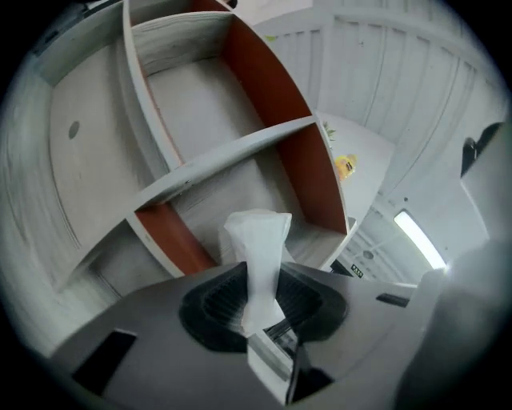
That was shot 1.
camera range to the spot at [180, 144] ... 203 mm
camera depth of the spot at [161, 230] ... 118 mm
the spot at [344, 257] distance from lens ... 2126 mm
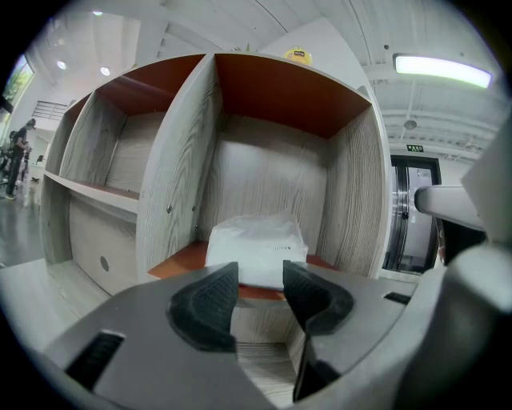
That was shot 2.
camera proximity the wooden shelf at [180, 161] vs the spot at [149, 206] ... The spot at [149, 206]
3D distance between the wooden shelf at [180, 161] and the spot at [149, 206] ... 61 mm
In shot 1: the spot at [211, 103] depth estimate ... 215 mm
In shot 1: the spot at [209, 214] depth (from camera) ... 239 mm
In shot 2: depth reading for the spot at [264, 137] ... 229 mm
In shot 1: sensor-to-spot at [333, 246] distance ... 228 mm
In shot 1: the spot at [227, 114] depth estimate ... 233 mm
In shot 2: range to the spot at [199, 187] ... 189 mm
